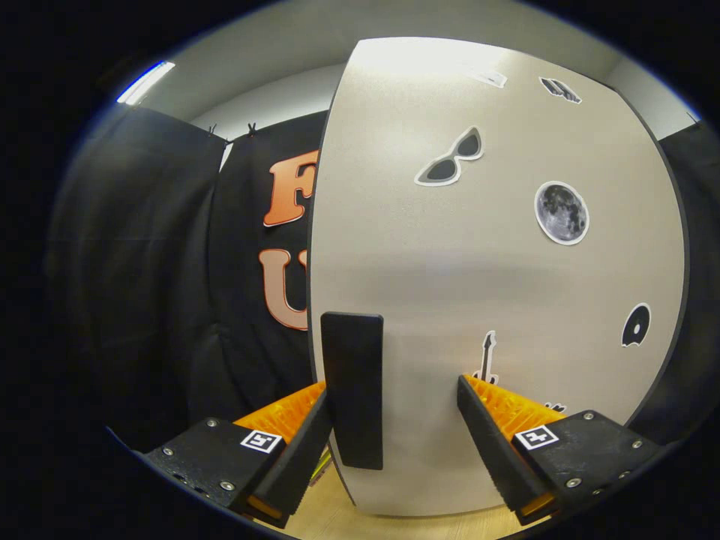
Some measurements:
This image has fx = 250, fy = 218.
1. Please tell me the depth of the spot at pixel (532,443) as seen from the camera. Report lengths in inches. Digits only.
1.9
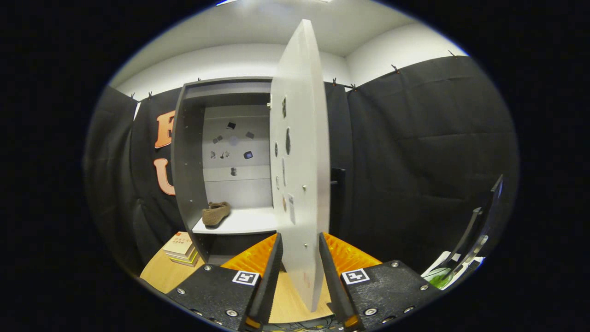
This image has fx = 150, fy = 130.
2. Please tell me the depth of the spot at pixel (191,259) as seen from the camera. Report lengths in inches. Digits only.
4.9
